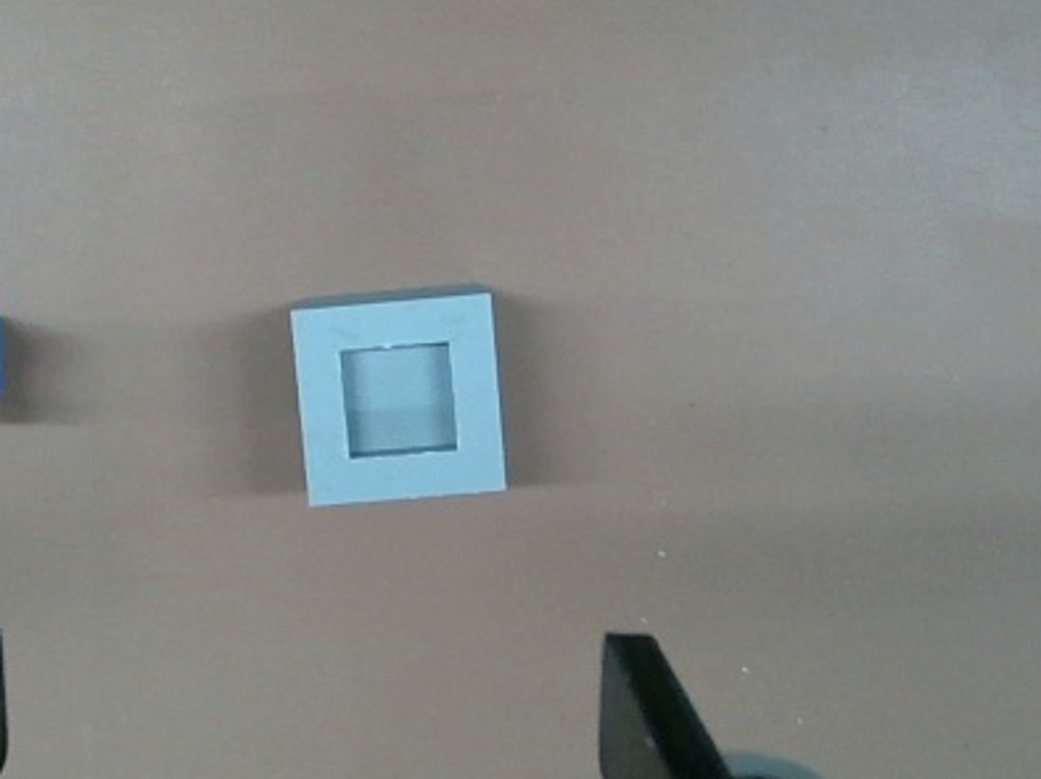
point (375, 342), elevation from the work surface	0.081 m
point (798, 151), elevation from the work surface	0.000 m
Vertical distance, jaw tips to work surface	0.384 m
